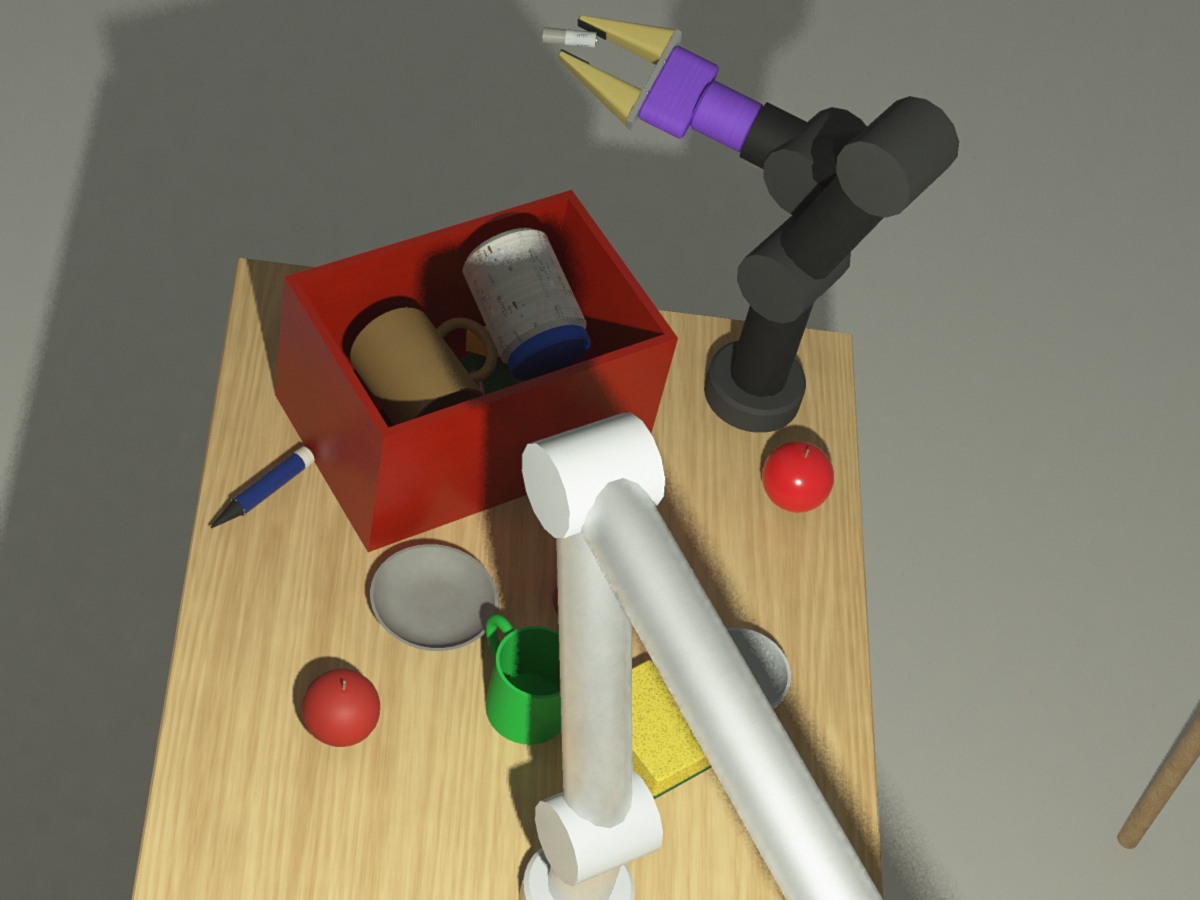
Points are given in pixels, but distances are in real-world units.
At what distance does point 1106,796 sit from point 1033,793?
0.100m

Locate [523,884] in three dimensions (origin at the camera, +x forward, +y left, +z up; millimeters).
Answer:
(1929, 63, -358)

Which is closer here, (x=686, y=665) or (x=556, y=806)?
(x=686, y=665)

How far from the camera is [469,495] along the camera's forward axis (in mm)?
2160

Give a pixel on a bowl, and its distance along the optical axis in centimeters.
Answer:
[433, 597], 212.1 centimeters

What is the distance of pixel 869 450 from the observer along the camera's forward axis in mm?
3388

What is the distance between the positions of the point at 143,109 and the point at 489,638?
5.780 feet

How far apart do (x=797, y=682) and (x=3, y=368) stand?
1.524 metres

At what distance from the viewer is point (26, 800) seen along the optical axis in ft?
9.308

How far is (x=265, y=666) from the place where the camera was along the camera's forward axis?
6.736 ft

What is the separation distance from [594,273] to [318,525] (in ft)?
1.162

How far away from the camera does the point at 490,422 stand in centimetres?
208.2

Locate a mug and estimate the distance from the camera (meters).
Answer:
(417, 364), 2.108 meters

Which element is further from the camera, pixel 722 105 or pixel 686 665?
pixel 722 105

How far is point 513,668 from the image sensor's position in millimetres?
2073

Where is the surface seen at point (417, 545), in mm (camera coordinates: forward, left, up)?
(2130, 166, -87)

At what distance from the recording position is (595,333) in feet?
7.428

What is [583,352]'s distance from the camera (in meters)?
2.150

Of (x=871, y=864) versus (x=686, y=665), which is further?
(x=871, y=864)
